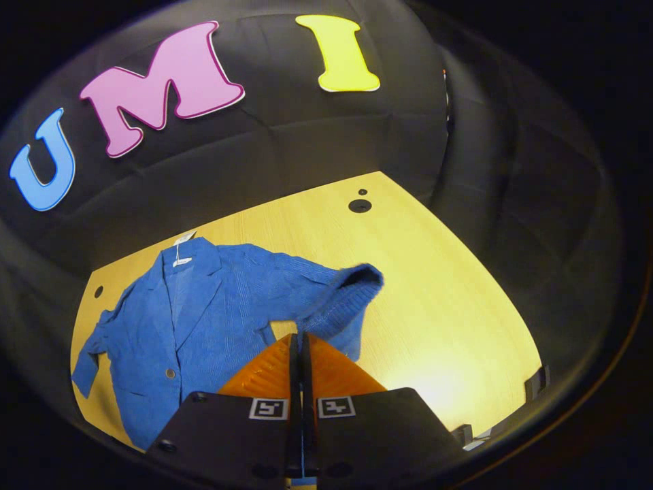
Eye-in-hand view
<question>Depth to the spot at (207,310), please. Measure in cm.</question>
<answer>32.2 cm</answer>
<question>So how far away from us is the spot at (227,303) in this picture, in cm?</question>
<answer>33.2 cm</answer>
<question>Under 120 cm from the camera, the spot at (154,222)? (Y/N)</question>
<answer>Y</answer>
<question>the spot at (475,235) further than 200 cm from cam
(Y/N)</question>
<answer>N</answer>
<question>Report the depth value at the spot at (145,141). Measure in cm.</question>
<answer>30.6 cm</answer>
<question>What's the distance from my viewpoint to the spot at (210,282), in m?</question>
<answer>0.372 m</answer>
